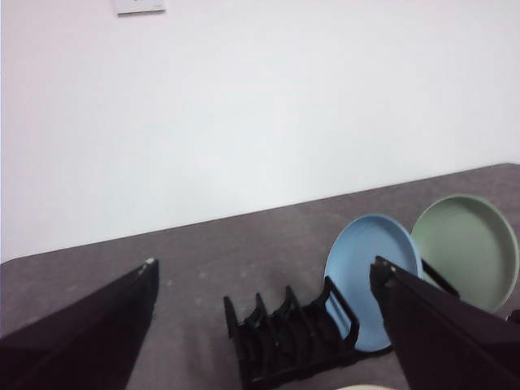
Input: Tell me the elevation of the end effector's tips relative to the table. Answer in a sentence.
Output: I'd estimate 404mm.
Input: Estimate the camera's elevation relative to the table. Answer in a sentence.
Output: It's 493mm up.
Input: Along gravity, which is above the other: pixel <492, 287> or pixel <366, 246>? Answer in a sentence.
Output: Pixel <366, 246> is higher.
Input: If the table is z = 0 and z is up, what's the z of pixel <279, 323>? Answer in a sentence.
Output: It's 24mm up.
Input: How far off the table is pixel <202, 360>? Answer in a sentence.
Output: Its height is 0mm.
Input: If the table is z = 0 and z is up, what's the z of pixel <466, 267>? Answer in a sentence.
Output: Its height is 84mm.
